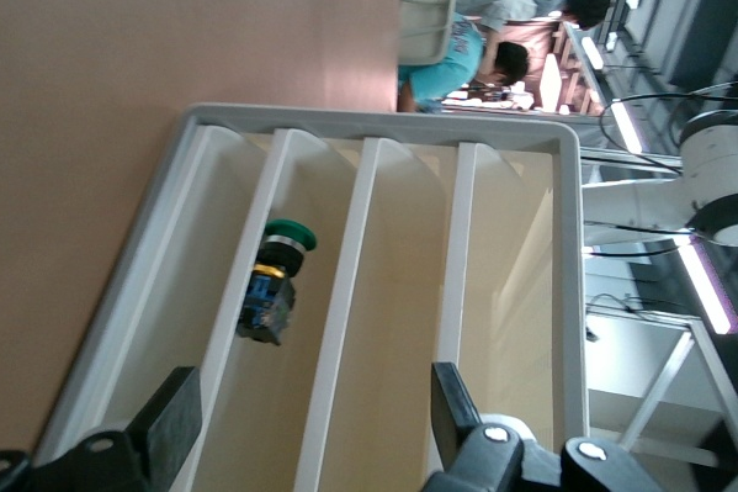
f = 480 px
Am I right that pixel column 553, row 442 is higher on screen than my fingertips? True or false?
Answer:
False
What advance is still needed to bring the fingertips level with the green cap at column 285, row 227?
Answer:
Approximately 6.6 in
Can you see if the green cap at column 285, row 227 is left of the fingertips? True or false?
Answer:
True
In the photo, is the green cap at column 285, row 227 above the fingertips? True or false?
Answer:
True
